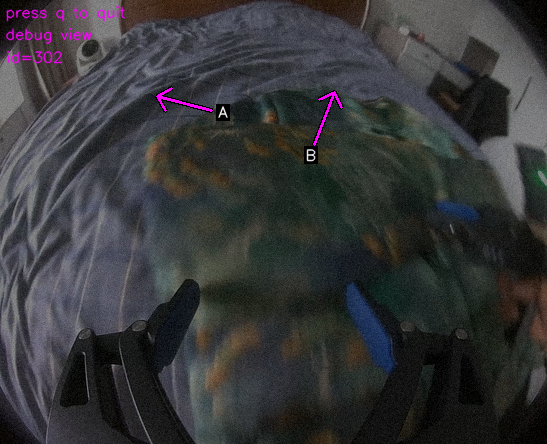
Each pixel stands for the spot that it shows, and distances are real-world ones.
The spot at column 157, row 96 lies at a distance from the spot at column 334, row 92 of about 27.6 cm.
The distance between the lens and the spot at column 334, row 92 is 27.5 cm.
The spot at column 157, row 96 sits 24.7 cm from the camera.
